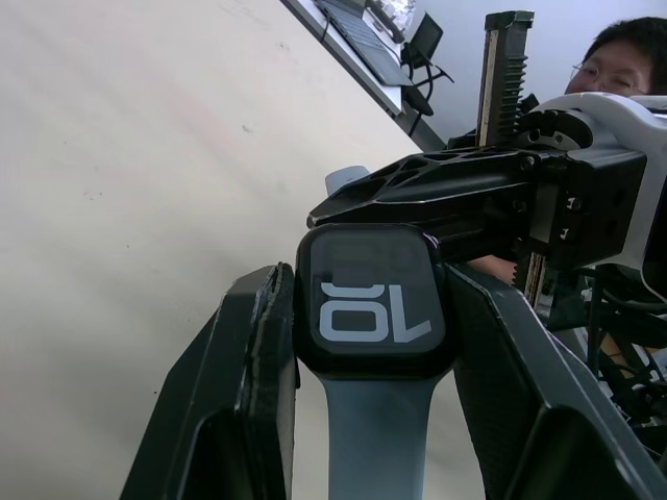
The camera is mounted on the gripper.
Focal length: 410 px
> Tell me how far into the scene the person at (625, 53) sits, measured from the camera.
It's roughly 81.8 cm from the lens.
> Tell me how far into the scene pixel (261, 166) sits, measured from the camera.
It's roughly 28.1 cm from the lens.
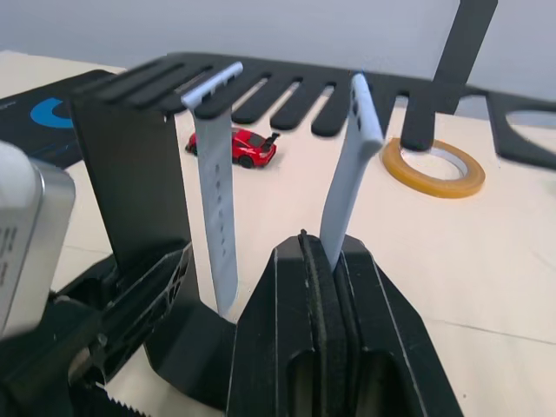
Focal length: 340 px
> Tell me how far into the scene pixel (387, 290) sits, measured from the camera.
It's roughly 6.7 cm from the lens.
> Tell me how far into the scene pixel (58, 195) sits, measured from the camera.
It's roughly 7.0 cm from the lens.
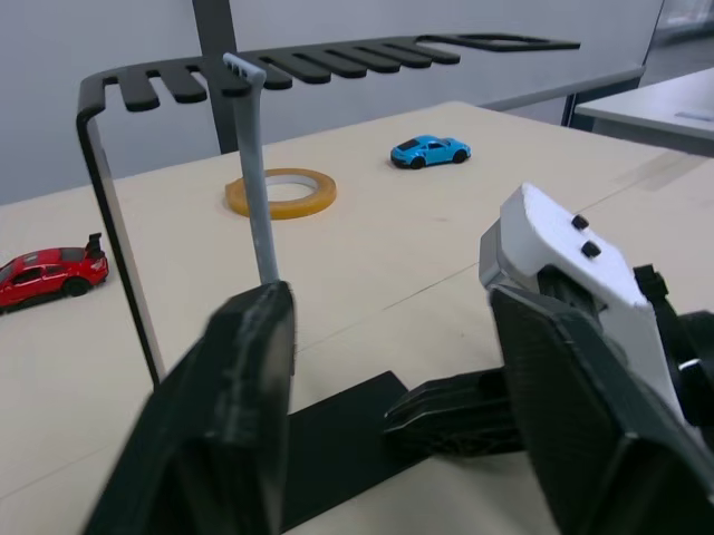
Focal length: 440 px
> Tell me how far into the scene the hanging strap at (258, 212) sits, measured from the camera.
It's roughly 11.4 cm from the lens.
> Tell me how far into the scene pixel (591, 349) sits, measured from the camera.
It's roughly 6.4 cm from the lens.
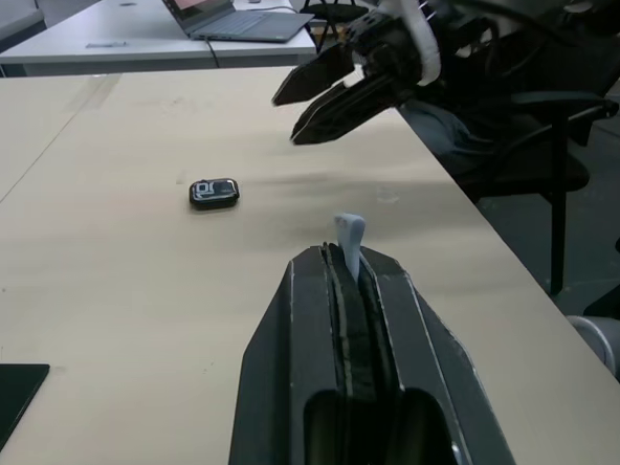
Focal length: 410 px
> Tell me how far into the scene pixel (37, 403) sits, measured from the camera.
It's roughly 19.8 cm from the lens.
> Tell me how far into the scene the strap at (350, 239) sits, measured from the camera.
It's roughly 7.8 cm from the lens.
